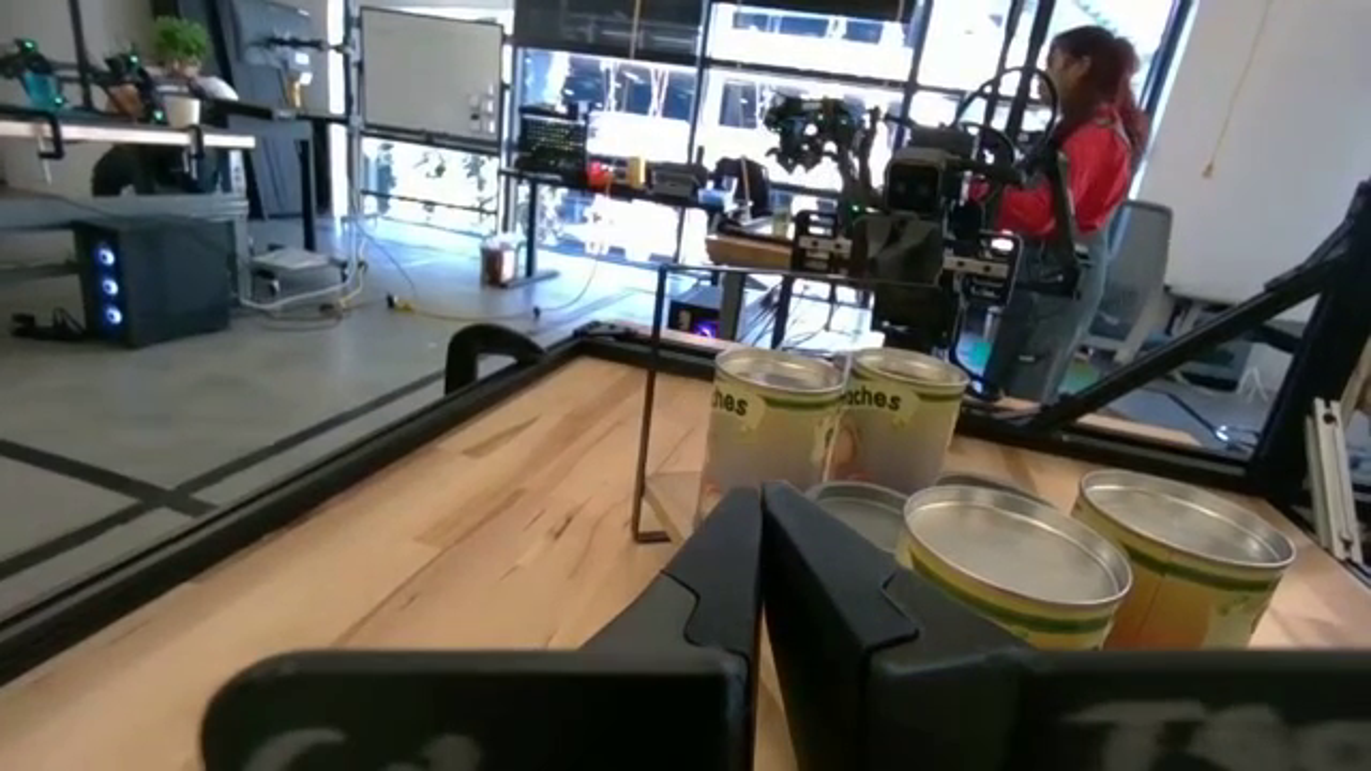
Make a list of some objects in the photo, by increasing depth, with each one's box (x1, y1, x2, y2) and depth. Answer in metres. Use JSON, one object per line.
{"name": "black computer tower", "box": [75, 218, 233, 347], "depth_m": 2.893}
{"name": "gray office chair", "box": [1086, 201, 1172, 364], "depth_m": 3.039}
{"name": "green potted plant", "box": [152, 17, 210, 128], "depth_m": 3.338}
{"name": "whiteboard", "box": [362, 9, 503, 143], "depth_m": 4.270}

